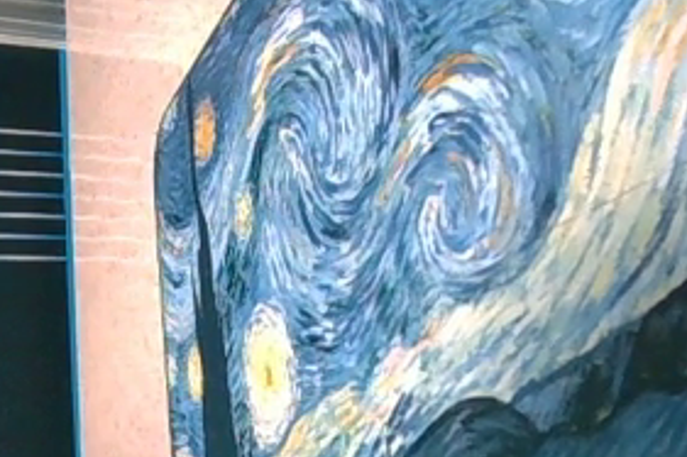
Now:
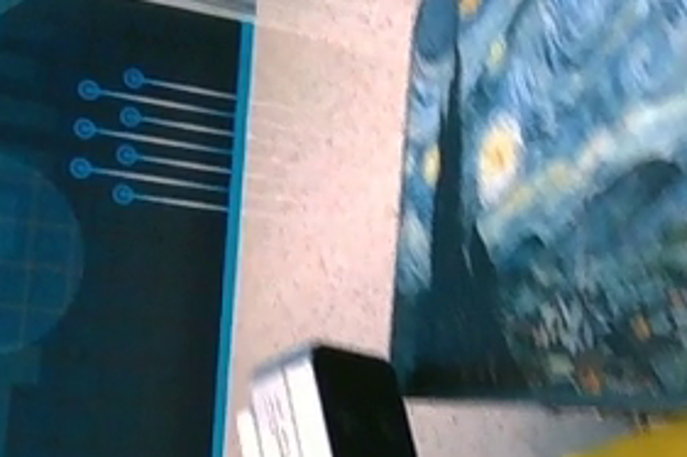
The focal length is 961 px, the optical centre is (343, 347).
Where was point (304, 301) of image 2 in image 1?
[135, 381]
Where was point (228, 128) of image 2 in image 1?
[56, 169]
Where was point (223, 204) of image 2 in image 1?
[60, 253]
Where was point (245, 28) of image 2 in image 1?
[61, 56]
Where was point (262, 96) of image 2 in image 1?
[80, 139]
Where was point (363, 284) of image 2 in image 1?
hidden
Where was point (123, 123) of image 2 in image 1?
out of view
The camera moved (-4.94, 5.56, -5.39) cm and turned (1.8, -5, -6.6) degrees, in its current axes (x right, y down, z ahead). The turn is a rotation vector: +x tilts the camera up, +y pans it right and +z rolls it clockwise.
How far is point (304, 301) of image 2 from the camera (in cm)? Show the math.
Match in image 1: (135, 381)
Lens distortion: small
Corrected for the turn = (135, 381) rotated by (-1.8, 5, 6.6) degrees = (217, 391)
Parallax in y = 391 - 301 = 90 px
Pixels from centre = 391 - 347 = 44 px
Depth = (focal length * move down - pixels from centre * move ahead) / parallax = (961 * 5.56 - 44 * (-5.39)) / 90 = (5343.16 - (-237.16)) / 90 = 5580.32 / 90 = 62.0 cm
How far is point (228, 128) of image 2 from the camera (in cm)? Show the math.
Match in image 1: (56, 169)
Lens distortion: small
Corrected for the turn = (56, 169) rotated by (-1.8, 5, 6.6) degrees = (166, 177)
Parallax in x = 166 - 228 = -62 px
Pixels from centre = 166 - 343 = -177 px
Depth = (focal length * move right - pixels from centre * move ahead) / parallax = (961 * (-4.94) - (-177) * (-5.39)) / (-62) = (-4747.34 - 954.03) / (-62) = -5701.37 / (-62) = 92.0 cm
